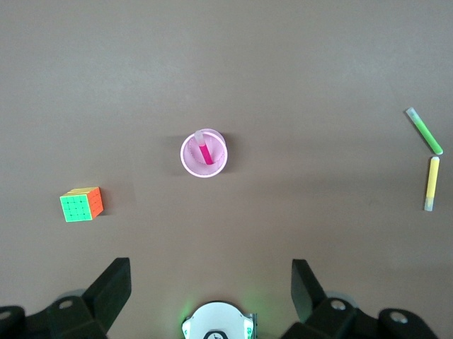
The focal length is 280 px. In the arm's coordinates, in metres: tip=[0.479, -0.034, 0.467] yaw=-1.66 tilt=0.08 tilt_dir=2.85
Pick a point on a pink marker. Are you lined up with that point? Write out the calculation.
Pink marker: pixel (206, 152)
Where the gripper would land: (227, 164)
Error right in the image ≈ -0.042 m
Error up in the image ≈ 0.033 m
Image right, in the arm's axes = (cos(yaw), sin(yaw)) = (cos(-1.66), sin(-1.66)) = (-0.089, -0.996)
Image up, in the arm's axes = (-sin(yaw), cos(yaw)) = (0.996, -0.089)
Move = error right × image right + error up × image up = -0.042 × (-0.089, -0.996) + 0.033 × (0.996, -0.089) = (0.037, 0.039) m
Target = tip + move = (0.479, -0.034) + (0.037, 0.039) = (0.516, 0.005) m
Distance to move = √(0.037² + 0.039²) = 0.054 m
Lined up (within 0.02 m)? 0.054 ≥ 0.02, so no
